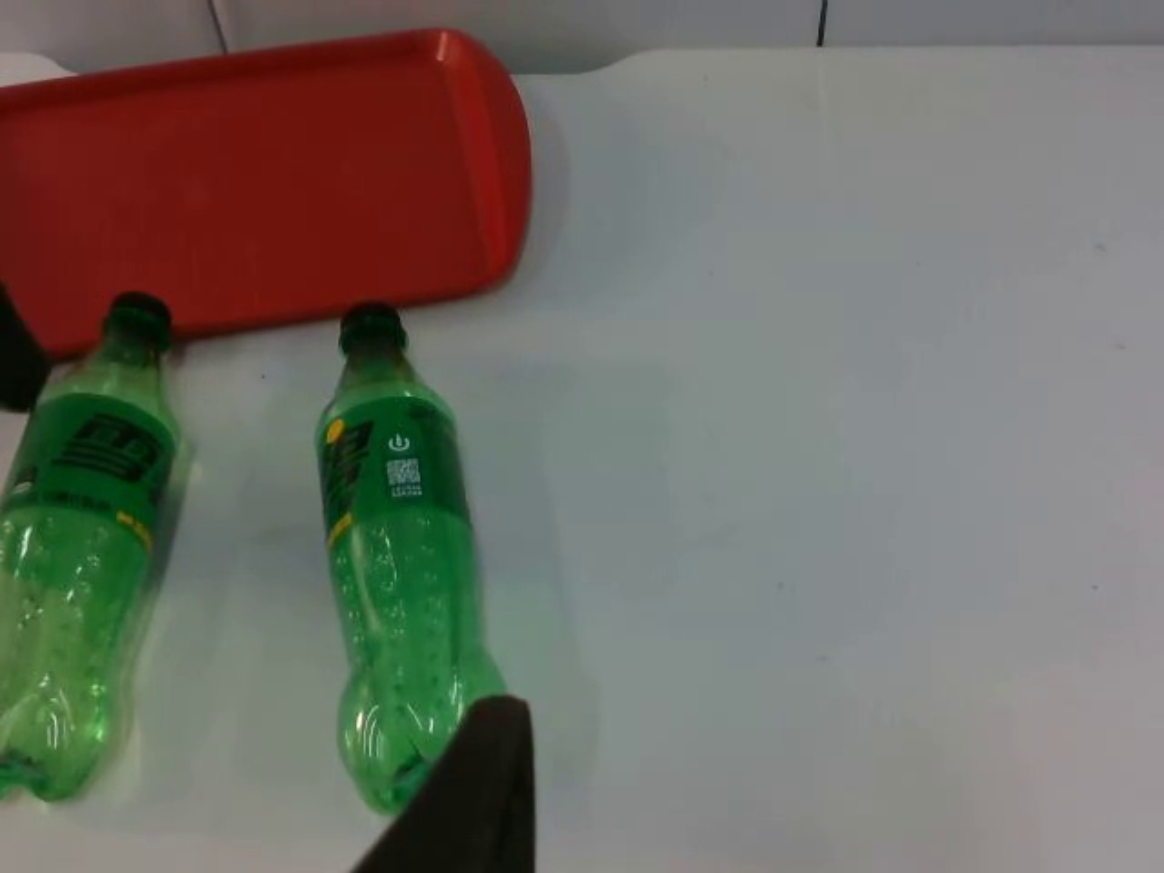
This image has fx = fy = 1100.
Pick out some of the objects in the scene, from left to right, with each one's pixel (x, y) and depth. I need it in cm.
1. green plastic bottle: [80, 499], 43.6 cm
2. red tray: [288, 184], 64.8 cm
3. green plastic bottle: [399, 531], 41.4 cm

